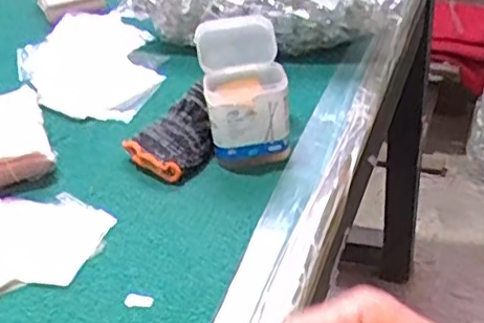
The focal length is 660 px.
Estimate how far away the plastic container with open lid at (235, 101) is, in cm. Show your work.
Endpoints: (234, 16), (260, 165)
Actual size ≈ 12.5 cm
Apparent size = √((260 − 234)² + (165 − 16)²) = 151 px
Depth = focal length × actual size / apparent size = 660 × 12.5 / 151 = 54.6 cm
